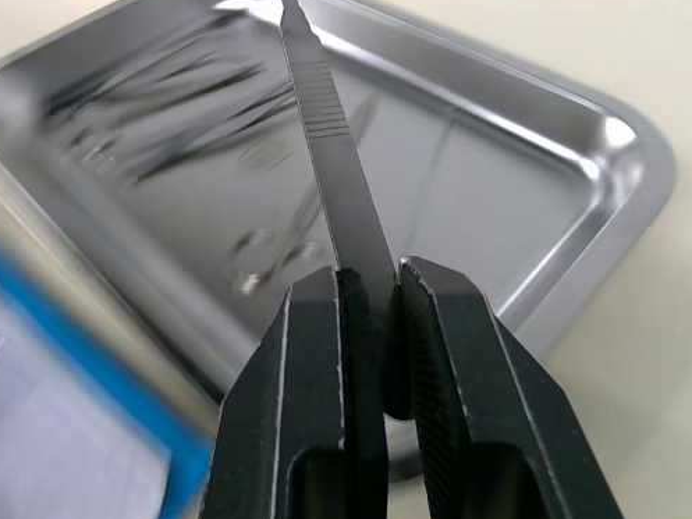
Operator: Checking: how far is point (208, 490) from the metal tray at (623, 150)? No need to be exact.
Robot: about 236 mm
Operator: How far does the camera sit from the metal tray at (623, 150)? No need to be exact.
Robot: about 238 mm
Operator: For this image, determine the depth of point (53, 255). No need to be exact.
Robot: about 231 mm
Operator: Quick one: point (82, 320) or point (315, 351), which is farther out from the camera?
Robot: point (82, 320)
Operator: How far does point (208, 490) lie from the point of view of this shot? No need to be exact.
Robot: about 57 mm
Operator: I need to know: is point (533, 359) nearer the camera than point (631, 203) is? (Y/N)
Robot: Y
